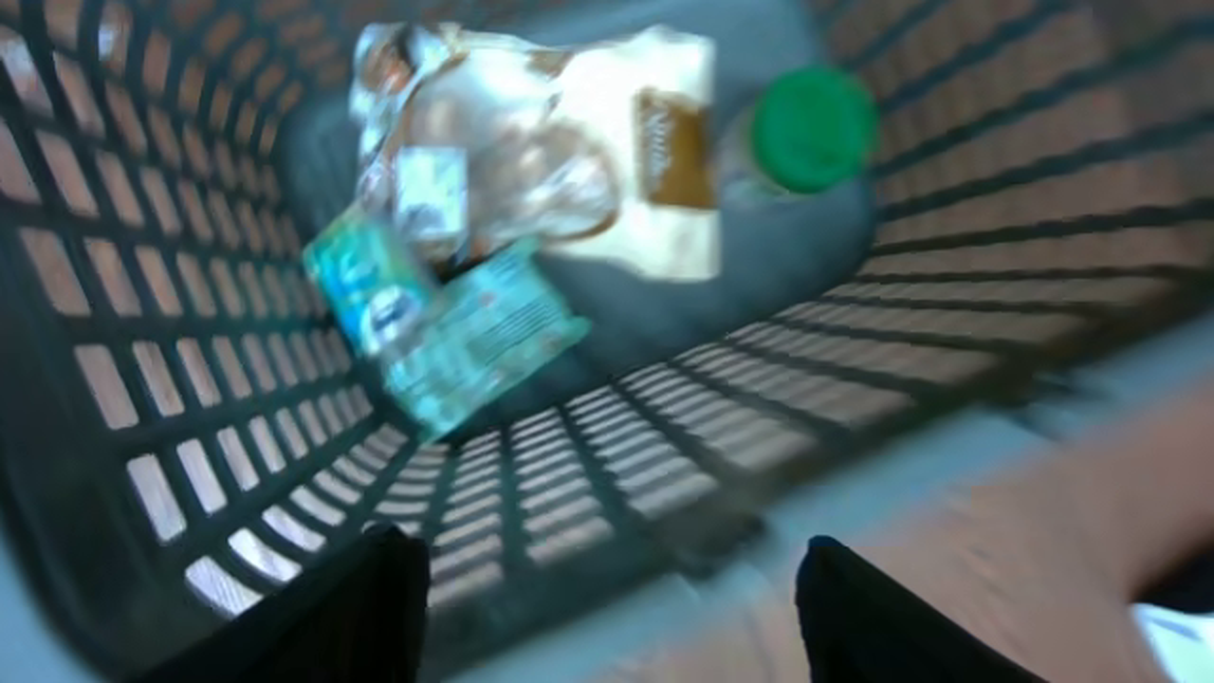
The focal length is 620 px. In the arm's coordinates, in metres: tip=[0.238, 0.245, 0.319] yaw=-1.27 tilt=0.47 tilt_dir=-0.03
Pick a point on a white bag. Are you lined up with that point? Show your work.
White bag: pixel (570, 141)
Going straight down, the gripper lands at: (531, 392)
Offset right in the picture ≈ 0.021 m
Offset up in the picture ≈ 0.151 m
Picture right, in the arm's axes = (cos(yaw), sin(yaw)) = (cos(-1.27), sin(-1.27)) = (0.296, -0.955)
Picture up, in the arm's axes = (-sin(yaw), cos(yaw)) = (0.955, 0.296)
Move = offset right × picture right + offset up × picture up = 0.021 × (0.296, -0.955) + 0.151 × (0.955, 0.296) = (0.150, 0.025) m
Goal = tip + move = (0.238, 0.245) + (0.150, 0.025) = (0.388, 0.270) m
Length of the move = √(0.150² + 0.025²) = 0.152 m
Lined up (within 0.02 m)? 0.152 ≥ 0.02, so no
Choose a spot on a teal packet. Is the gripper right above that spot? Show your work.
Teal packet: pixel (448, 325)
Going straight down, the gripper lands at: (531, 392)
Offset right in the picture ≈ -0.050 m
Offset up in the picture ≈ 0.041 m
Picture right, in the arm's axes = (cos(yaw), sin(yaw)) = (cos(-1.27), sin(-1.27)) = (0.296, -0.955)
Picture up, in the arm's axes = (-sin(yaw), cos(yaw)) = (0.955, 0.296)
Move = offset right × picture right + offset up × picture up = -0.050 × (0.296, -0.955) + 0.041 × (0.955, 0.296) = (0.024, 0.060) m
Goal = tip + move = (0.238, 0.245) + (0.024, 0.060) = (0.262, 0.305) m
Length of the move = √(0.024² + 0.060²) = 0.065 m
Lined up (within 0.02 m)? 0.065 ≥ 0.02, so no
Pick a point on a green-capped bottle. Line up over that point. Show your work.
Green-capped bottle: pixel (812, 124)
Going straight down, the gripper lands at: (531, 392)
Offset right in the picture ≈ 0.148 m
Offset up in the picture ≈ 0.151 m
Picture right, in the arm's axes = (cos(yaw), sin(yaw)) = (cos(-1.27), sin(-1.27)) = (0.296, -0.955)
Picture up, in the arm's axes = (-sin(yaw), cos(yaw)) = (0.955, 0.296)
Move = offset right × picture right + offset up × picture up = 0.148 × (0.296, -0.955) + 0.151 × (0.955, 0.296) = (0.188, -0.097) m
Goal = tip + move = (0.238, 0.245) + (0.188, -0.097) = (0.426, 0.148) m
Length of the move = √(0.188² + (-0.097)²) = 0.212 m
Lined up before moving (within 0.02 m)? 0.212 ≥ 0.02, so no
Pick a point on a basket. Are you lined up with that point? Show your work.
Basket: pixel (169, 380)
Going straight down, the gripper lands at: (531, 392)
Offset right in the picture ≈ -0.124 m
Offset up in the picture ≈ 0.020 m
Picture right, in the arm's axes = (cos(yaw), sin(yaw)) = (cos(-1.27), sin(-1.27)) = (0.296, -0.955)
Picture up, in the arm's axes = (-sin(yaw), cos(yaw)) = (0.955, 0.296)
Move = offset right × picture right + offset up × picture up = -0.124 × (0.296, -0.955) + 0.020 × (0.955, 0.296) = (-0.018, 0.124) m
Goal = tip + move = (0.238, 0.245) + (-0.018, 0.124) = (0.220, 0.369) m
Length of the move = √((-0.018)² + 0.124²) = 0.125 m
Lined up (within 0.02 m)? 0.125 ≥ 0.02, so no
